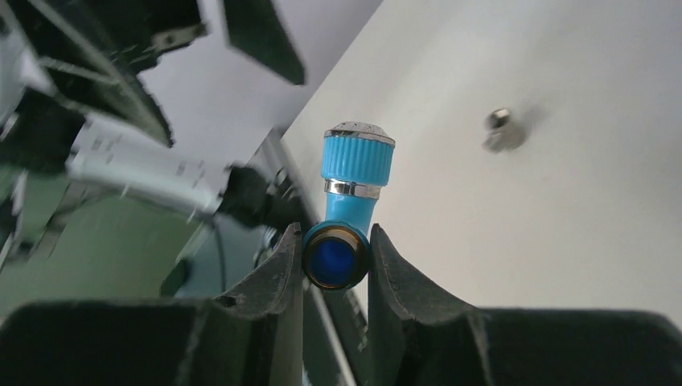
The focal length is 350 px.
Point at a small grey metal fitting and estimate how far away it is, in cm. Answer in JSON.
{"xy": [505, 138], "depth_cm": 36.0}
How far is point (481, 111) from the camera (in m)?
0.427
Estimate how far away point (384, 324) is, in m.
0.082
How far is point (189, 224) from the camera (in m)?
0.949
